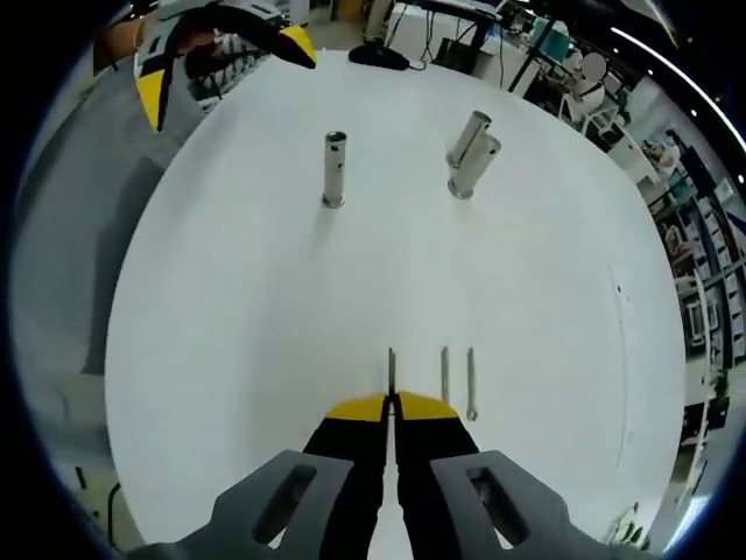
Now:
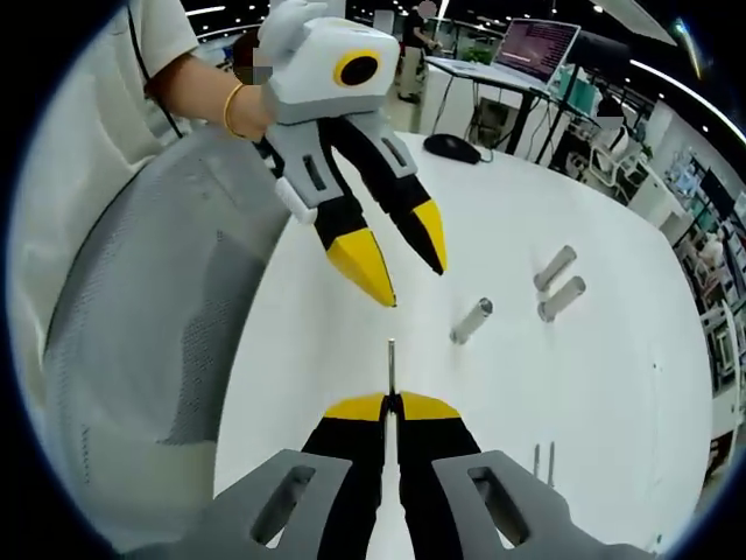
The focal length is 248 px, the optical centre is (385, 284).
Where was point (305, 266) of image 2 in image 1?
[200, 158]
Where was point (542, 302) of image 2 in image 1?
[453, 177]
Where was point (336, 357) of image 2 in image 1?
[203, 228]
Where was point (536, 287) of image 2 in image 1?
[449, 164]
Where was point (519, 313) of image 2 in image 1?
[420, 184]
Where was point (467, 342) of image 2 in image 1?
[343, 204]
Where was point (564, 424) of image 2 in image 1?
[489, 325]
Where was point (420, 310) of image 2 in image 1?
[295, 178]
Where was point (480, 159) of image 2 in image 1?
[409, 66]
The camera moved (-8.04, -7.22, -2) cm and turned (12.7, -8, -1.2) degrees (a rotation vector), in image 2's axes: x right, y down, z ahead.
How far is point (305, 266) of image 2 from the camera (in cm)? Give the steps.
In image 1: (200, 158)
Lens distortion: too large to triangulate
Depth by eye ≈ 25.0 cm
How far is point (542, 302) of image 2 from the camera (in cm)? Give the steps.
In image 1: (453, 177)
Lens distortion: too large to triangulate
Depth by eye ≈ 24.7 cm
